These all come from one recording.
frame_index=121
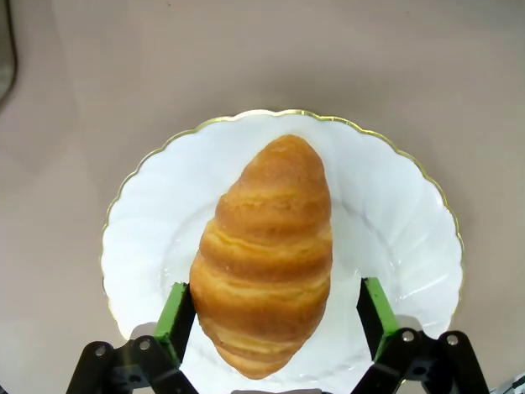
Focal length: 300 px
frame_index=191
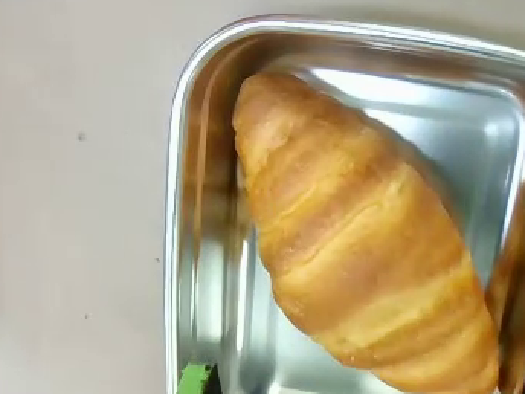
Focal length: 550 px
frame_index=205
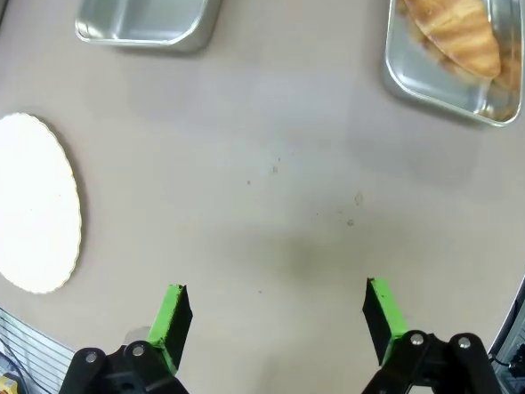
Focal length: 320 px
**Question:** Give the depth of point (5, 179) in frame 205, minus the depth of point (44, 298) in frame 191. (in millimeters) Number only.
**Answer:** 49

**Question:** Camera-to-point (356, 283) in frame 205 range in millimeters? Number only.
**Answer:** 285

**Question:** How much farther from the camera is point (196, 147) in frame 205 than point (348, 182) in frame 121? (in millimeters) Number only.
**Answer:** 143

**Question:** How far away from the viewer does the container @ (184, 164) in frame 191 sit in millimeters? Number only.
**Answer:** 167

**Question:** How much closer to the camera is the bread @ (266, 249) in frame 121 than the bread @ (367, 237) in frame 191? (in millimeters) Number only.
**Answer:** 50

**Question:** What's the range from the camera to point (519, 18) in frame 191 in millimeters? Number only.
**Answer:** 178

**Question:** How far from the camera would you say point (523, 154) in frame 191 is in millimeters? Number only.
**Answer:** 188

